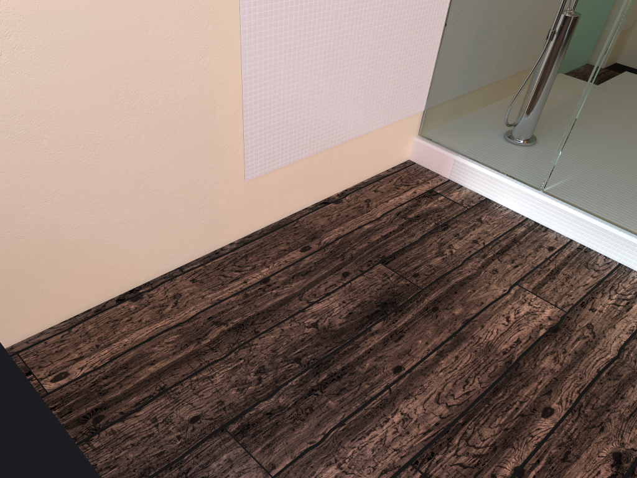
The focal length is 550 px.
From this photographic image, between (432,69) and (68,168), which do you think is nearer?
(68,168)

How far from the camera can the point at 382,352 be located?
5.88ft

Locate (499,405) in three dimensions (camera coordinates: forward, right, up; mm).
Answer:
(1669, 549, -437)

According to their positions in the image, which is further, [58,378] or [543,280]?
[543,280]

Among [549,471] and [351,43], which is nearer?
[549,471]

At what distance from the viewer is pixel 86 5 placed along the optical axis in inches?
51.4

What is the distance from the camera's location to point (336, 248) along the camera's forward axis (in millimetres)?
2187

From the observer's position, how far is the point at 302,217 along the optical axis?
2338 mm

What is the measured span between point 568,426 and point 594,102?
3.89 feet

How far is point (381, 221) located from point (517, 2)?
0.98 meters

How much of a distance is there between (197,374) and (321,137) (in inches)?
41.2

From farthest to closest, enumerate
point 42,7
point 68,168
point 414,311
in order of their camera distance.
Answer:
point 414,311
point 68,168
point 42,7

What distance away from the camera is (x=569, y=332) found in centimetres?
192

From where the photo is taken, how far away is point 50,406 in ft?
5.14

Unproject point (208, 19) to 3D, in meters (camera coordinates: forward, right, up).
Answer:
(1.55, -0.31, 0.68)

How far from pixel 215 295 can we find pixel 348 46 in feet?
3.34

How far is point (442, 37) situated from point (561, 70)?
0.54 m

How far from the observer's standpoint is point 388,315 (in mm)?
1920

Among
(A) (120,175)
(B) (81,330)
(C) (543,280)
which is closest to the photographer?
(A) (120,175)

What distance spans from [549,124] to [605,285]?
672 millimetres

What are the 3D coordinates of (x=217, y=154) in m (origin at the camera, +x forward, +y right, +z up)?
(1.85, -0.34, 0.36)

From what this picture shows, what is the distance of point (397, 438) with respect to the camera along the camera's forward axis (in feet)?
5.13

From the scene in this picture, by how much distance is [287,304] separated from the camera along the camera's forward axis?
193 centimetres
